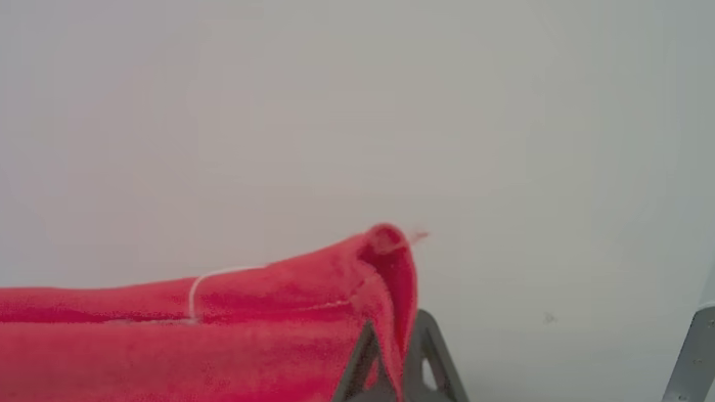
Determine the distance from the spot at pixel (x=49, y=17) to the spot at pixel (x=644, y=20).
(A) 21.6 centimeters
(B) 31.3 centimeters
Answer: (B)
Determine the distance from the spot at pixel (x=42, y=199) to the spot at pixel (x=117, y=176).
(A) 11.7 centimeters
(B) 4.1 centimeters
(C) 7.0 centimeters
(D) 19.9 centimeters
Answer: (C)
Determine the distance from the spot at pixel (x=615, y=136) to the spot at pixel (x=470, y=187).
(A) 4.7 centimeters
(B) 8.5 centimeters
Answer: (B)
